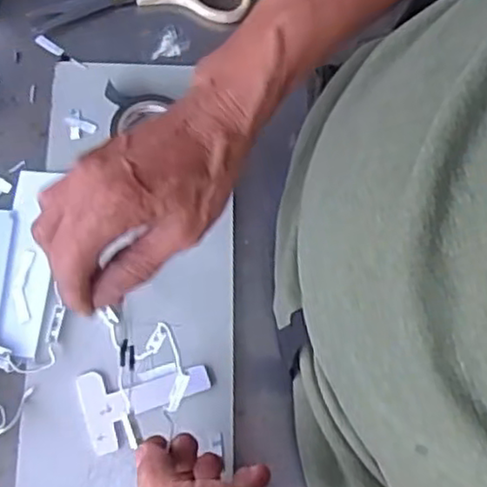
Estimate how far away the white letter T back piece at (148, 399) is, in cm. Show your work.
Endpoints: (82, 415), (210, 381)
Actual span: about 8.7 cm
Span in pixels = sqrt((210 - 82)^2 + (415 - 381)^2) = 132 px
Focal length: about 680 px
Distance from the camera = focal length * actual span / span in pixels = 680 * 8.7 / 132 = 44.8 cm
